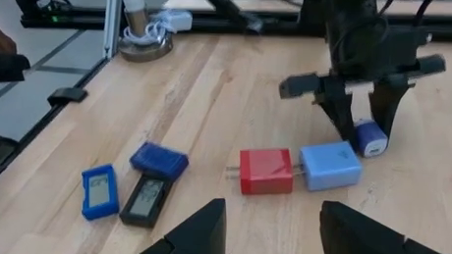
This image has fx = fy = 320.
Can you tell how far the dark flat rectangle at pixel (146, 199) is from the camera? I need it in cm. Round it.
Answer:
33 cm
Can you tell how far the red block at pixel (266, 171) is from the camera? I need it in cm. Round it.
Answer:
33 cm
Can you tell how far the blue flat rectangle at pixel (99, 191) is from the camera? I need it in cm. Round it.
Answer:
35 cm
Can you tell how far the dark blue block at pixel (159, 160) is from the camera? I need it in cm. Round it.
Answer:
37 cm
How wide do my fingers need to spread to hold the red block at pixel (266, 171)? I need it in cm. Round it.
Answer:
6 cm
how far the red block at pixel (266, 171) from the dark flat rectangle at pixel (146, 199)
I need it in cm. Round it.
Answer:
13 cm
